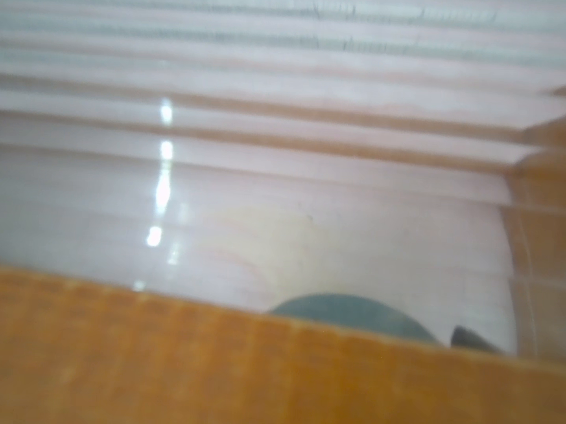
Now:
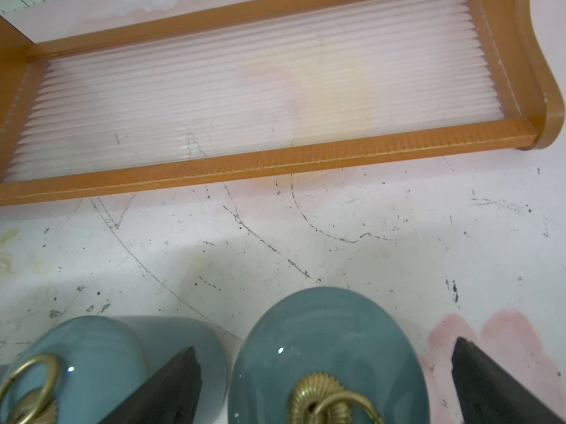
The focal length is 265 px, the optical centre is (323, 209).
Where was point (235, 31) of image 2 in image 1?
[215, 163]
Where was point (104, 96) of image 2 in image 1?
[30, 201]
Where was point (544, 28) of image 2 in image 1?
out of view
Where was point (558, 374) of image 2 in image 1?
out of view
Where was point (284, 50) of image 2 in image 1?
[265, 221]
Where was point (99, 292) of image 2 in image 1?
out of view
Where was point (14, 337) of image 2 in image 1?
out of view
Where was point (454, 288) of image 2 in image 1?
out of view
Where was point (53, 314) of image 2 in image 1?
out of view
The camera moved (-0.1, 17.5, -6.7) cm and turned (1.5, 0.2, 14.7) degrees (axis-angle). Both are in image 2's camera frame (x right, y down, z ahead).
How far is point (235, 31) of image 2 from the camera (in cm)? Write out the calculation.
Same point in image 1: (215, 163)
Lens distortion: small, but non-square pixels can throw off triangulation
Depth ≈ 28.8 cm
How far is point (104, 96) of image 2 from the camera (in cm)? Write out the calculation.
Same point in image 1: (30, 201)
Lens distortion: small, but non-square pixels can throw off triangulation
Depth ≈ 28.4 cm
